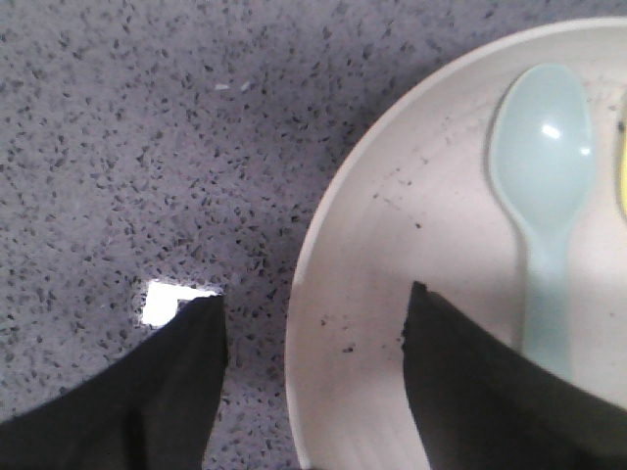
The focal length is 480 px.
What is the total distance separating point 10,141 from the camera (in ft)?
0.550

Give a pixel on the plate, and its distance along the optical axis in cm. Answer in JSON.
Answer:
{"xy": [391, 255], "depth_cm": 16.4}

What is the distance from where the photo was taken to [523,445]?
0.069 metres

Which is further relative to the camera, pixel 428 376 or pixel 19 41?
pixel 19 41

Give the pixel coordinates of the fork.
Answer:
[622,165]

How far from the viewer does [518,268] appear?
0.165m

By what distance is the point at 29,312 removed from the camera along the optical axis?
0.542 ft

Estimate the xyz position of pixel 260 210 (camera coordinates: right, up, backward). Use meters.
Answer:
(-0.019, 0.001, -0.166)

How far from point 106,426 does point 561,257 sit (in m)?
0.147

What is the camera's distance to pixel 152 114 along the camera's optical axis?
167mm

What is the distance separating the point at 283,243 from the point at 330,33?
0.075 m

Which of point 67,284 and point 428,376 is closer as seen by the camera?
point 428,376

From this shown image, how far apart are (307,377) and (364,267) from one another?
0.133 feet

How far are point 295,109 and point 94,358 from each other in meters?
0.109

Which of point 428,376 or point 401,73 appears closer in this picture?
point 428,376

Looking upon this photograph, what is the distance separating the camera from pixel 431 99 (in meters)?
0.146

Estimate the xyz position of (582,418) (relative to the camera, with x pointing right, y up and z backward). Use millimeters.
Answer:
(37, -28, -66)

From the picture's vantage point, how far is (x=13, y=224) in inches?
6.55

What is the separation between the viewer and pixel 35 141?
0.167 metres

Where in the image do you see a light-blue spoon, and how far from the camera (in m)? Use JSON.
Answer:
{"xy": [544, 196], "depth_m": 0.155}

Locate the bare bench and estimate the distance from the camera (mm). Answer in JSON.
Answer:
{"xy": [147, 147], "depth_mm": 167}
